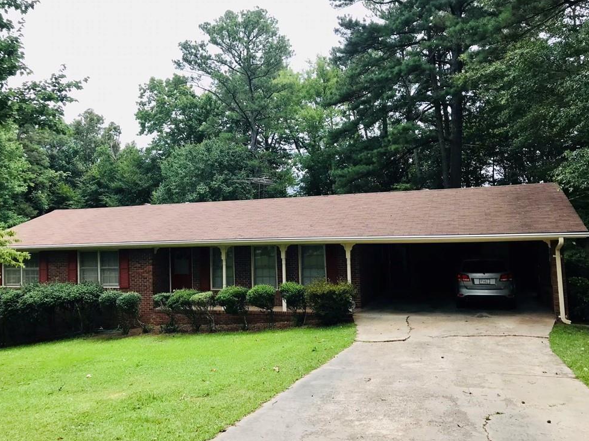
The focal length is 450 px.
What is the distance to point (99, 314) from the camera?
587 inches

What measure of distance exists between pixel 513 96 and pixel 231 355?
43.1 feet

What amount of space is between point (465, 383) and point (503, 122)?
59.8 feet

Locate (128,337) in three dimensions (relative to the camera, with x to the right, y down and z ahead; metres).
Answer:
(-5.03, 3.53, 13.49)

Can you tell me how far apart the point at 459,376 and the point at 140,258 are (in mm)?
11370

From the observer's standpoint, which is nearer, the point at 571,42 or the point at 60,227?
the point at 571,42

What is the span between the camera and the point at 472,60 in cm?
1862

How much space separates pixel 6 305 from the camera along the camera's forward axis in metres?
13.6

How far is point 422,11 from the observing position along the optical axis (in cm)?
2395

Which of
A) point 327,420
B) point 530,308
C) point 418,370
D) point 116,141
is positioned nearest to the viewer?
point 327,420

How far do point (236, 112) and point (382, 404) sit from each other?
108 feet

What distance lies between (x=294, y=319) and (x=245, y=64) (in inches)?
1136

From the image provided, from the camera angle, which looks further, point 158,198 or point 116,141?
point 116,141

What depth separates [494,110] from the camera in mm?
22703

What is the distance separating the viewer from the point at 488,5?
60.2 ft

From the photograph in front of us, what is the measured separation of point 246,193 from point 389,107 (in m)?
11.0

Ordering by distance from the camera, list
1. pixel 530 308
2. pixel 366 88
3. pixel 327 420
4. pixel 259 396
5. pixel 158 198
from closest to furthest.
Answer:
pixel 327 420 < pixel 259 396 < pixel 530 308 < pixel 366 88 < pixel 158 198

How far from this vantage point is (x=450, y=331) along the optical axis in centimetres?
1026

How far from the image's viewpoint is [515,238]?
11239 millimetres

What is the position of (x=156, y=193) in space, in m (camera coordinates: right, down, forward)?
(-9.90, -1.93, 31.94)

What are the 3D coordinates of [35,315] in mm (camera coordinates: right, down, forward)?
(-7908, 2896, 13612)

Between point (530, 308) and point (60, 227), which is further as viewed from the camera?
point (60, 227)

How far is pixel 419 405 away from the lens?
18.0 feet
